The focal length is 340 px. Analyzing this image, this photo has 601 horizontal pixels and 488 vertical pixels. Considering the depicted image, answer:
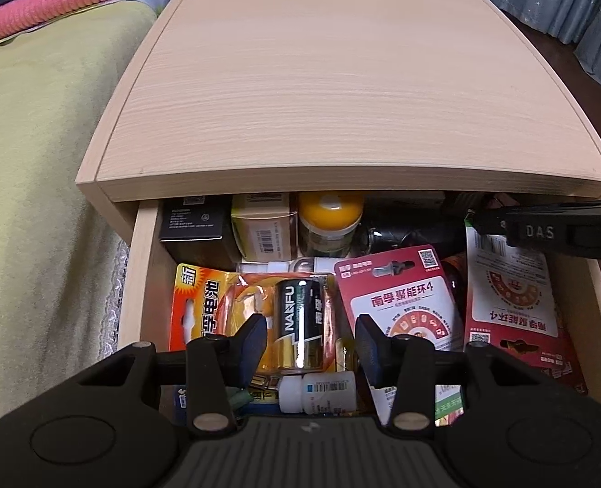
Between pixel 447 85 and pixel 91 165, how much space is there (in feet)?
0.78

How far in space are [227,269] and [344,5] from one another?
9.80 inches

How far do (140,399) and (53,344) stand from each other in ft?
1.16

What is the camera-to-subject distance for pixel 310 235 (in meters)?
0.25

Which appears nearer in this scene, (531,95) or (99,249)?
(531,95)

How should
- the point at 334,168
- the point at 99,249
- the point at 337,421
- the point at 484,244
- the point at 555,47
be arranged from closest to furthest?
the point at 337,421 → the point at 334,168 → the point at 484,244 → the point at 99,249 → the point at 555,47

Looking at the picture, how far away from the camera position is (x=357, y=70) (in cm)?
20.5

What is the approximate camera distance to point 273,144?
17.9cm

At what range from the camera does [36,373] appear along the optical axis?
265mm

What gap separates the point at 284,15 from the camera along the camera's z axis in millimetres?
241

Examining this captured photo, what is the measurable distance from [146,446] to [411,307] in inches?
7.43

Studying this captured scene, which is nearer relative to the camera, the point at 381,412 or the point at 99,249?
the point at 381,412

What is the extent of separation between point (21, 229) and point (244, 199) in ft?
0.85

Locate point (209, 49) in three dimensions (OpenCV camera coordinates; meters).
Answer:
(-0.066, -0.139, 0.215)

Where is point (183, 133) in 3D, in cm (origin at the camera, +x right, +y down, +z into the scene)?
(-6.6, -6.2, 18.1)

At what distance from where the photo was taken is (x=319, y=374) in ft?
0.66

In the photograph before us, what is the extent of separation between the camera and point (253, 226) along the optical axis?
23.2 cm

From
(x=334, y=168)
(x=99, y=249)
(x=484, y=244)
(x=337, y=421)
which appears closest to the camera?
(x=337, y=421)

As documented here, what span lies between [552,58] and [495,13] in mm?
1477

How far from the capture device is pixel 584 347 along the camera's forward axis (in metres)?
0.19

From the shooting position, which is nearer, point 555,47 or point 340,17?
point 340,17

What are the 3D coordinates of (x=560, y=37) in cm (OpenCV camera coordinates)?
(139.6, -114.1, 121.9)

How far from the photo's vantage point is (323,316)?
21.7 centimetres
